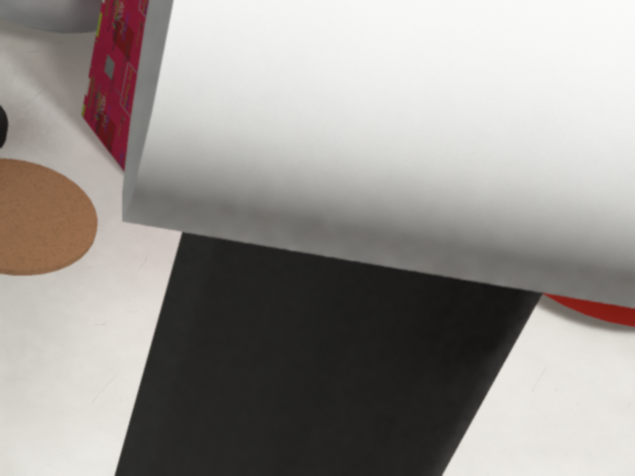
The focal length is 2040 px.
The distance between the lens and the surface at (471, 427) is 1062 millimetres.
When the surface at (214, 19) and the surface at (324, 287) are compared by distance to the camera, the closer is the surface at (214, 19).
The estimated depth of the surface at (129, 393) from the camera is 1026 millimetres.
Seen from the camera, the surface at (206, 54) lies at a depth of 350 millimetres.
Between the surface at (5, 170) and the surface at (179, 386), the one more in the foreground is the surface at (179, 386).
